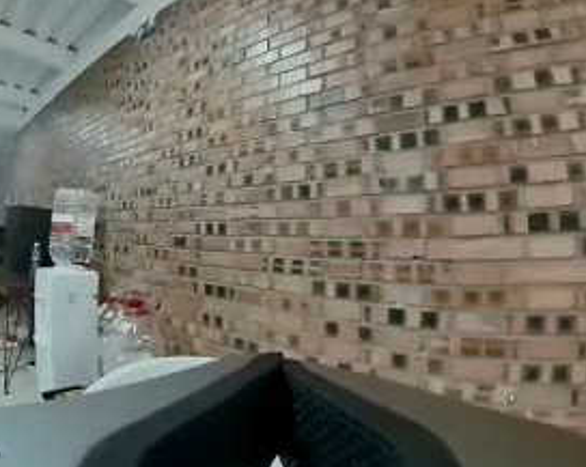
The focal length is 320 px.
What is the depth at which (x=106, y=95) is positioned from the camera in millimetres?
1986

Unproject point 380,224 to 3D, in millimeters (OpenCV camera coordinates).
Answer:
(249, -22, 915)

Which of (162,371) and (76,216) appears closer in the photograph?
(162,371)

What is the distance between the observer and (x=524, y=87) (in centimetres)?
68.7

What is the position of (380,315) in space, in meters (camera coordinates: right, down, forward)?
(0.247, 0.236, 0.911)

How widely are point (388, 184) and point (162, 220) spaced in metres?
1.08

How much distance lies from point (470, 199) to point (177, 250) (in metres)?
1.18

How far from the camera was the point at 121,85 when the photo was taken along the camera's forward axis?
6.102ft

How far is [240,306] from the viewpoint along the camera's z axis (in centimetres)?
120.4

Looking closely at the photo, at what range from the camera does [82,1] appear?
1.99 metres

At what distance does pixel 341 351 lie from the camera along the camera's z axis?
97.3cm

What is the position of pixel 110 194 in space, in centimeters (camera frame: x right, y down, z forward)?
(-111.7, -21.8, 182.5)

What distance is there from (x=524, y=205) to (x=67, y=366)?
2113 millimetres

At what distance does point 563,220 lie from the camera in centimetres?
65.2

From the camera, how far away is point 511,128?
0.71 meters

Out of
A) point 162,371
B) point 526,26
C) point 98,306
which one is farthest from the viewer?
point 98,306

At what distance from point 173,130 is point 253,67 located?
0.54 metres

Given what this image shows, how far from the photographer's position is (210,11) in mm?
1382

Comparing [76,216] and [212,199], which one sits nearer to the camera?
[212,199]

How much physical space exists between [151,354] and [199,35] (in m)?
1.53

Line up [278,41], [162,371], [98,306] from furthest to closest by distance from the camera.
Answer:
[98,306]
[278,41]
[162,371]

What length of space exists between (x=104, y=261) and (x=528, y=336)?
2.07 metres

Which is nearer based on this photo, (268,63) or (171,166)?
(268,63)
